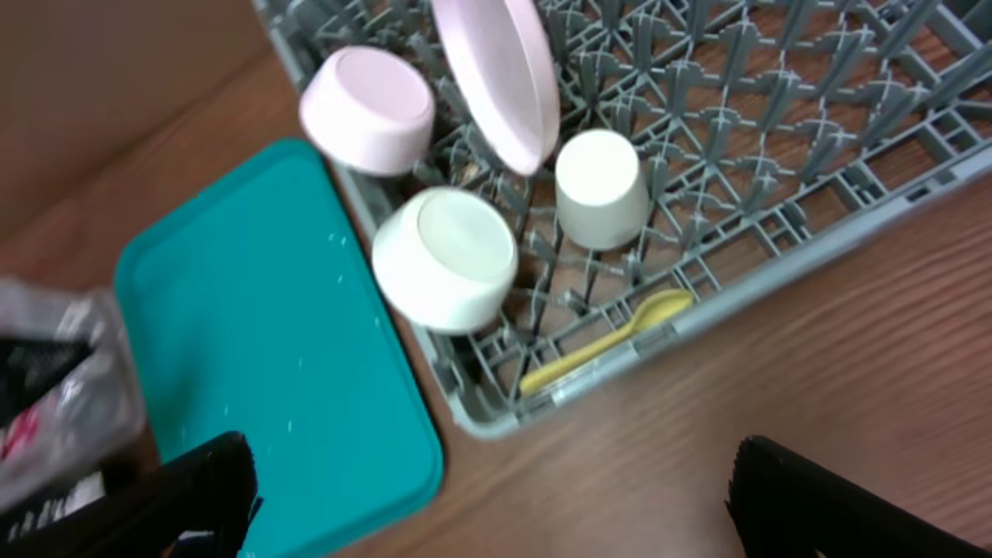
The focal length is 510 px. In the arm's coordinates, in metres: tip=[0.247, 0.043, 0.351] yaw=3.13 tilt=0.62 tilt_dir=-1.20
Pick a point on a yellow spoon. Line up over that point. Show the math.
Yellow spoon: at (667, 299)
Going straight down, the gripper lands at: (591, 379)
Gap right in the image ≈ 0.057 m
Gap up in the image ≈ 0.062 m
Image right, in the arm's axes = (cos(yaw), sin(yaw)) = (cos(3.13), sin(3.13)) = (-1.000, 0.012)
Image up, in the arm's axes = (-sin(yaw), cos(yaw)) = (-0.012, -1.000)
Move = gap right * image right + gap up * image up = 0.057 * (-1.000, 0.012) + 0.062 * (-0.012, -1.000) = (-0.058, -0.061) m
New position = tip + move = (0.247, 0.043) + (-0.058, -0.061) = (0.189, -0.018) m
Length of the move = sqrt((-0.058)^2 + (-0.061)^2) = 0.084 m
Already lined up (within 0.02 m)? 0.084 >= 0.02, so no
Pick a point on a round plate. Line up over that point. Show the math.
Round plate: at (493, 39)
Going straight down, the gripper lands at: (591, 379)
Gap right in the image ≈ -0.071 m
Gap up in the image ≈ 0.264 m
Image right, in the arm's axes = (cos(yaw), sin(yaw)) = (cos(3.13), sin(3.13)) = (-1.000, 0.012)
Image up, in the arm's axes = (-sin(yaw), cos(yaw)) = (-0.012, -1.000)
Move = gap right * image right + gap up * image up = -0.071 * (-1.000, 0.012) + 0.264 * (-0.012, -1.000) = (0.068, -0.265) m
New position = tip + move = (0.247, 0.043) + (0.068, -0.265) = (0.315, -0.222) m
Length of the move = sqrt(0.068^2 + (-0.265)^2) = 0.274 m
Already lined up (within 0.02 m)? 0.274 >= 0.02, so no
